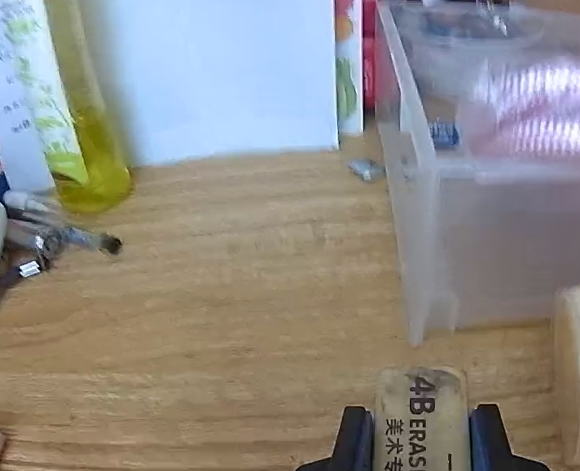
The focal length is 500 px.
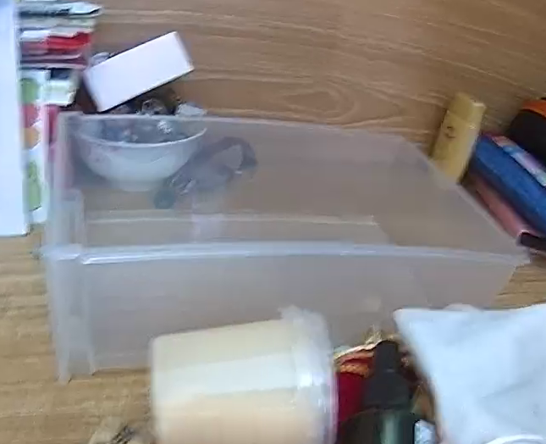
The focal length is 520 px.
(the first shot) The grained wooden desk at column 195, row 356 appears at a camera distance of 18.3 cm.
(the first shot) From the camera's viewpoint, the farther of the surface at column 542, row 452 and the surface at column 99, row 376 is the surface at column 99, row 376.
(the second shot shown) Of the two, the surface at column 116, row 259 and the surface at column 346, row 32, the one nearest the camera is the surface at column 116, row 259.
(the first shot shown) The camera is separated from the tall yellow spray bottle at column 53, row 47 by 20.5 cm.
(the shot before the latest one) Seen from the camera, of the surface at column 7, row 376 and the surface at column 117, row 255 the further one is the surface at column 117, row 255.
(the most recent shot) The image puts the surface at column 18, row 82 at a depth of 27.4 cm.
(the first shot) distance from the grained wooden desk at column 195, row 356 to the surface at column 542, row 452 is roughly 12.7 cm
